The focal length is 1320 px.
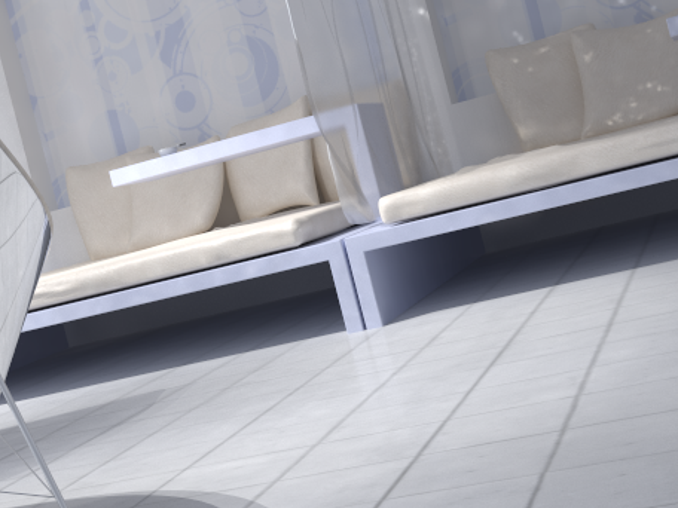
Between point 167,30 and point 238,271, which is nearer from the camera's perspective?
point 238,271

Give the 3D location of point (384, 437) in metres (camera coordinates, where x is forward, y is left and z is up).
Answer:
(2.42, -0.08, -0.34)

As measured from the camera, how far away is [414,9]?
6081 millimetres

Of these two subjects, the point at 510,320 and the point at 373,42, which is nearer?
the point at 510,320

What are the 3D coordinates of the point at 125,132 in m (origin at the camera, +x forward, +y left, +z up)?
(6.76, 1.10, 0.63)

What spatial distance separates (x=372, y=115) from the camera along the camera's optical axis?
4.94 metres

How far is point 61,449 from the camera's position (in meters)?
3.27

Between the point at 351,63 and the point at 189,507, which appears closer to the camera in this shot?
the point at 189,507

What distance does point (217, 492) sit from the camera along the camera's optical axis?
2303 millimetres

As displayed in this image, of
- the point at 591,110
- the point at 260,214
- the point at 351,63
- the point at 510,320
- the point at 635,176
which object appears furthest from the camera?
the point at 260,214

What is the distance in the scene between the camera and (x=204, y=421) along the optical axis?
3.15m

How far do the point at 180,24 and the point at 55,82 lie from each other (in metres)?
0.76

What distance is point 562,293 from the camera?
3893 mm

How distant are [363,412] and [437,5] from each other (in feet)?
12.6

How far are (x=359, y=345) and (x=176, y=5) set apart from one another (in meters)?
3.25

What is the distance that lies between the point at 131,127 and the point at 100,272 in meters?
2.42

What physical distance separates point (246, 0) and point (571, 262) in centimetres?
254

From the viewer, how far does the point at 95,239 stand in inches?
255

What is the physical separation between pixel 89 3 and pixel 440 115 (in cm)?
197

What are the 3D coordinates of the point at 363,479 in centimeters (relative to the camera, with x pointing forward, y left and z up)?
(213, -4, -36)

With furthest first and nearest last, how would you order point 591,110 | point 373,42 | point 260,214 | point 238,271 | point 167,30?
point 167,30 → point 260,214 → point 591,110 → point 373,42 → point 238,271

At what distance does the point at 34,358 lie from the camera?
640 cm

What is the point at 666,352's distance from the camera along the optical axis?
2.57m
